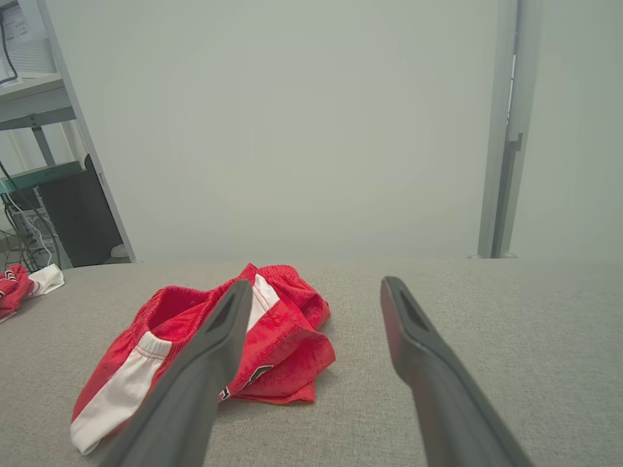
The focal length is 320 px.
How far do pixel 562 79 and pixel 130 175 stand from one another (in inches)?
37.76

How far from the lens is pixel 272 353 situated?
21.8 centimetres

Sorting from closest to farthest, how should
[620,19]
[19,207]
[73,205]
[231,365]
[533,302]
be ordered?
1. [231,365]
2. [533,302]
3. [620,19]
4. [19,207]
5. [73,205]

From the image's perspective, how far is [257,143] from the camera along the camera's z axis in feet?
2.408

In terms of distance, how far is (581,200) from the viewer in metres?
0.633

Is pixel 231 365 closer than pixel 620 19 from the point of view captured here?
Yes

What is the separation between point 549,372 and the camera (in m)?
0.236

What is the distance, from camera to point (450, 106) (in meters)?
0.628

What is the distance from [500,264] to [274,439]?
36.4 cm

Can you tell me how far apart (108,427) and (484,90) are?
72.9 cm

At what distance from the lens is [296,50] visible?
65.2cm

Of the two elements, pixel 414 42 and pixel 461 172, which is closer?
pixel 414 42

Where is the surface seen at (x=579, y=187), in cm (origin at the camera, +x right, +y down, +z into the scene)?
(52.9, -9.0, 62.6)

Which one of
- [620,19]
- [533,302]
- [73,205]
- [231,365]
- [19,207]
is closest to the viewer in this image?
[231,365]

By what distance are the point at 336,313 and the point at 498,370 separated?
0.154 meters

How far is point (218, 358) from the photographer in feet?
0.245

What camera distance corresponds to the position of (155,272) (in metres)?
0.514

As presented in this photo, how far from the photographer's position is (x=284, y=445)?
0.205 m

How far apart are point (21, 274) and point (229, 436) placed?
45.8 cm

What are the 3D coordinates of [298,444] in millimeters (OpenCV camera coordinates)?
(-9, 142, 204)

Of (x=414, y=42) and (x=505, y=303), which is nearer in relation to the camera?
(x=505, y=303)

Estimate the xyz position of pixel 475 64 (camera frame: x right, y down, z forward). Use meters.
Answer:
(0.296, -0.305, 0.596)

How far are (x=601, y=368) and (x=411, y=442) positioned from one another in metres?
0.170
